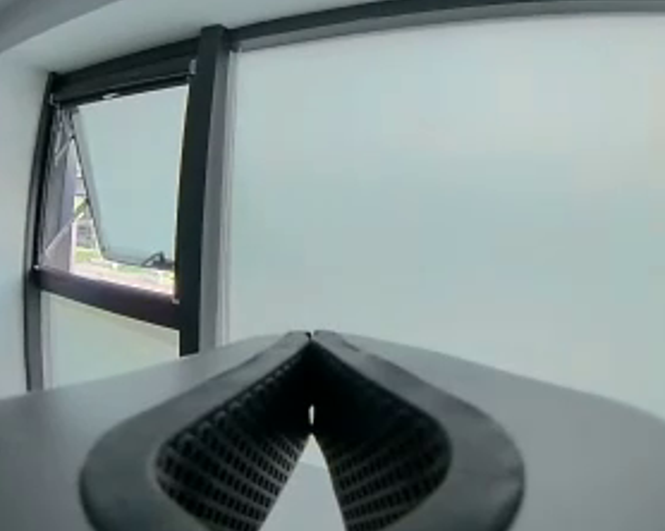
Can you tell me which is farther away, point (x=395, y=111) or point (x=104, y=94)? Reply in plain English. Of point (x=395, y=111) and point (x=104, y=94), the more distant from the viewpoint is point (x=104, y=94).
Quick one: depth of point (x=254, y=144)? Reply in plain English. Judging by eye, point (x=254, y=144) is 989 mm from the camera.
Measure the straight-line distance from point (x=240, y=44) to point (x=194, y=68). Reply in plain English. Point (x=194, y=68) lies at a distance from point (x=240, y=44) of about 160 mm.
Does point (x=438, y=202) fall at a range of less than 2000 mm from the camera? Yep.
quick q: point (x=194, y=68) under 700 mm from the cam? Nope.
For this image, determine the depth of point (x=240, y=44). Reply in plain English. From where the picture was taken, point (x=240, y=44) is about 924 mm away.
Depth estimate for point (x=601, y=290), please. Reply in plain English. Looking through the camera, point (x=601, y=290) is about 804 mm away.
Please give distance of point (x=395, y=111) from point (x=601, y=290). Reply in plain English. The 3D distance between point (x=395, y=111) and point (x=601, y=290) comes to 686 mm.
